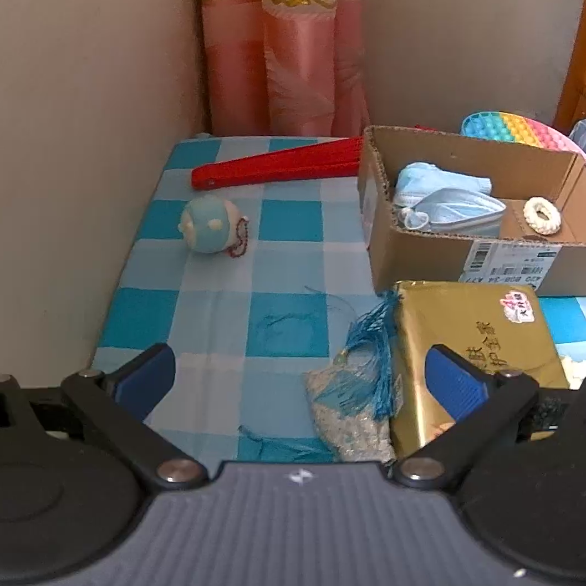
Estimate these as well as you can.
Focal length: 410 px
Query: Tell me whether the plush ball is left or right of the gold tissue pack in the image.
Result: Left.
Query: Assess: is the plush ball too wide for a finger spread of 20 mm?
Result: Yes.
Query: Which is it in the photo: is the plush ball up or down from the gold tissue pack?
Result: Up.
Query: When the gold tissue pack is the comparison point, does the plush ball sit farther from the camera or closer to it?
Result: Farther.
